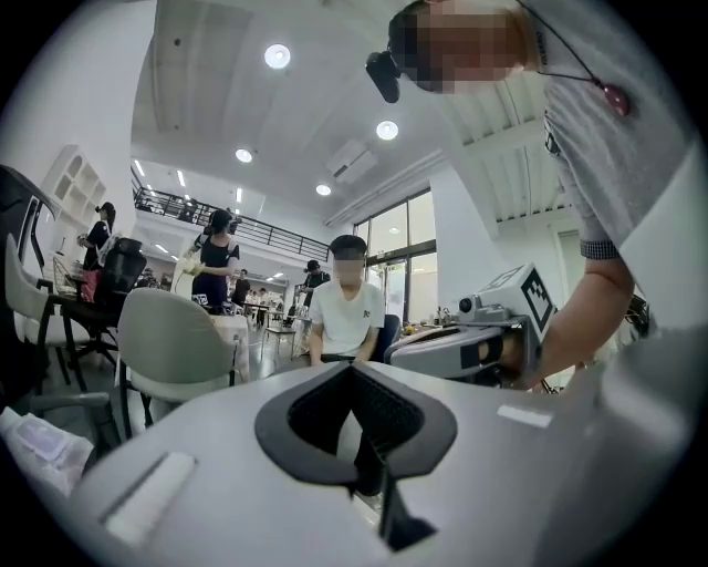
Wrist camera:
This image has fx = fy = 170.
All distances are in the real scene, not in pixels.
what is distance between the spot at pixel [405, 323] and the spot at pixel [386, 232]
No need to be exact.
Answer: Approximately 10 ft
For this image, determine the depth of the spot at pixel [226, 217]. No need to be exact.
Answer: Approximately 4 ft
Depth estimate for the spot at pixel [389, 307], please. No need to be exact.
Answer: Approximately 16 ft
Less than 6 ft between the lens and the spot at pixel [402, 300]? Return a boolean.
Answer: False
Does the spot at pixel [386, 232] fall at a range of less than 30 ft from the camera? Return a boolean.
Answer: True
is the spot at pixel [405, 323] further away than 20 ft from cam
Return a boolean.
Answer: False
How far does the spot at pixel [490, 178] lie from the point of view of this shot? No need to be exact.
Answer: Approximately 5 ft
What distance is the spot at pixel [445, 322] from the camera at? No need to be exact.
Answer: Approximately 8 ft
